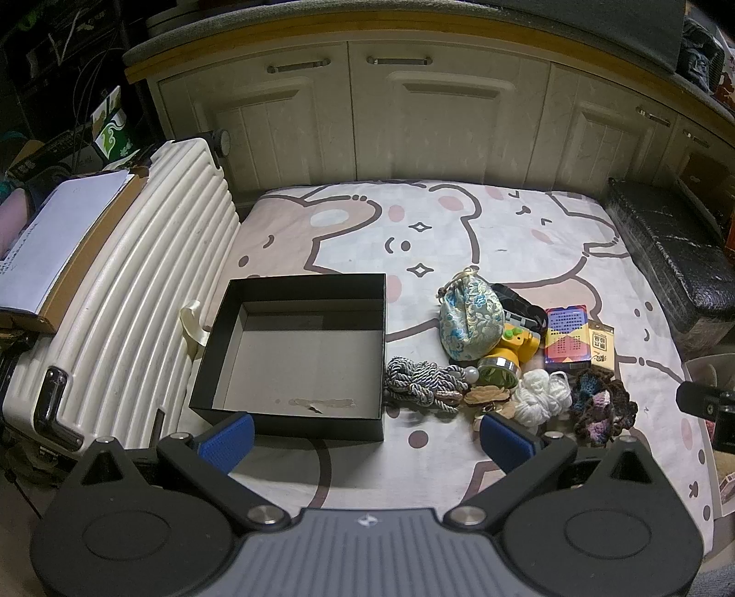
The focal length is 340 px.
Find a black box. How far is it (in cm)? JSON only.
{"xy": [294, 349], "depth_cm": 41.9}
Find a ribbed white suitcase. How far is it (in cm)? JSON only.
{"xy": [138, 276], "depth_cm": 34.8}
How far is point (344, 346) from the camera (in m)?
0.416
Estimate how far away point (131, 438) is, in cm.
29.2
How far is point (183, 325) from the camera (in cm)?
42.4
